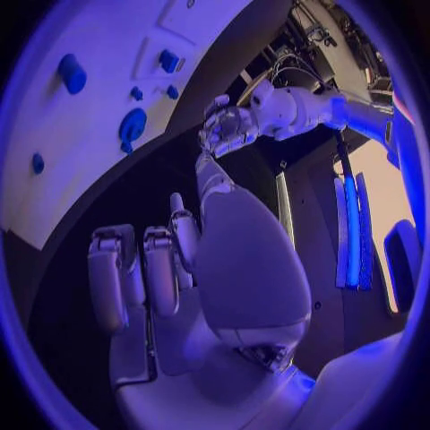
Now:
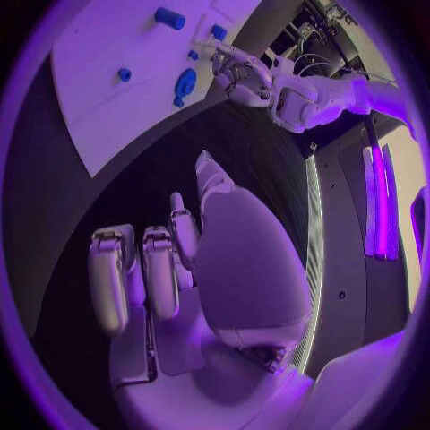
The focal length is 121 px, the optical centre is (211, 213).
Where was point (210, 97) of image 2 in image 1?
[172, 128]
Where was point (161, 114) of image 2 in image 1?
[108, 163]
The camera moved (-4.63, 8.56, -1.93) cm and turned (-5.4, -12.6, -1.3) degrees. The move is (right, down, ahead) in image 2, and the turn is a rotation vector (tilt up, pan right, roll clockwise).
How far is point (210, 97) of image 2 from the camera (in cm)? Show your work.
Match in image 1: (172, 128)
Lens distortion: too large to triangulate
Estimated depth ≈ 40.0 cm
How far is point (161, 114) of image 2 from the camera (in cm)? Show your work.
Match in image 1: (108, 163)
Lens distortion: too large to triangulate
Estimated depth ≈ 23.9 cm
